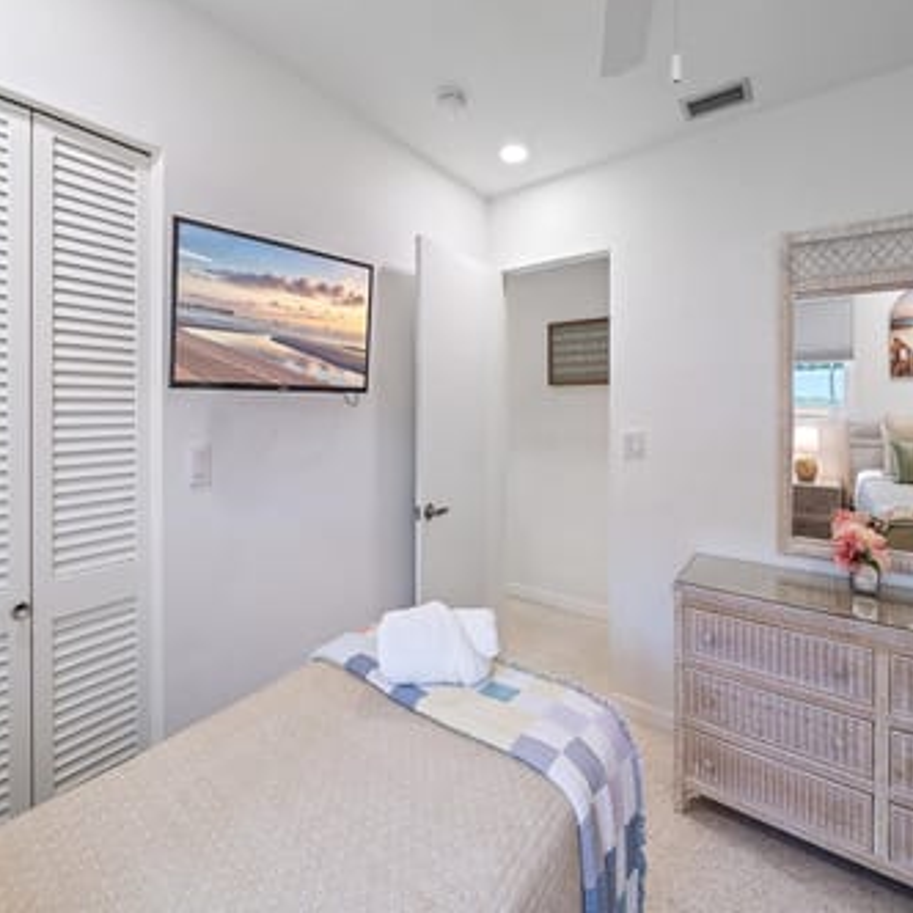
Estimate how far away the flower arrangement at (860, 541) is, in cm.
168.3
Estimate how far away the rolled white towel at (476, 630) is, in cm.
135.1
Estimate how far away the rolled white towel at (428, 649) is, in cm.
128.9
